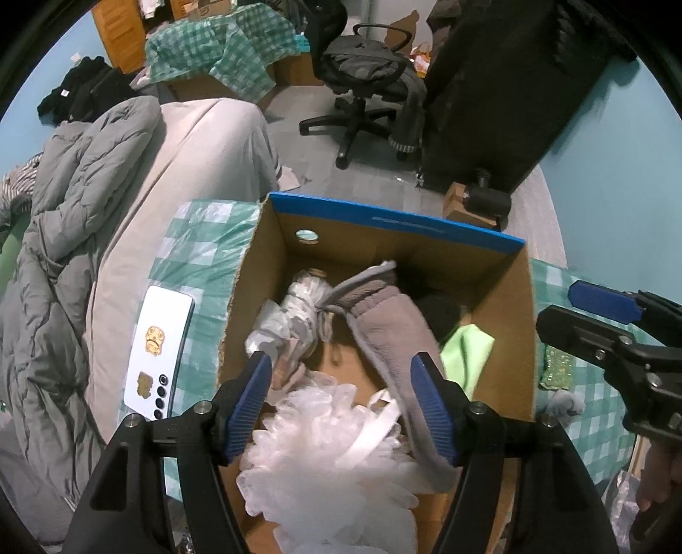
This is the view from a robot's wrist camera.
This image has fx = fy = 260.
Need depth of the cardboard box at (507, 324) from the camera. 199 mm
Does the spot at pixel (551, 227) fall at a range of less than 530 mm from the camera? no
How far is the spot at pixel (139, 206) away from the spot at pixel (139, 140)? 215 mm
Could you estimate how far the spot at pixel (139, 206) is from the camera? 581 mm
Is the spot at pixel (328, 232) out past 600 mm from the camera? no
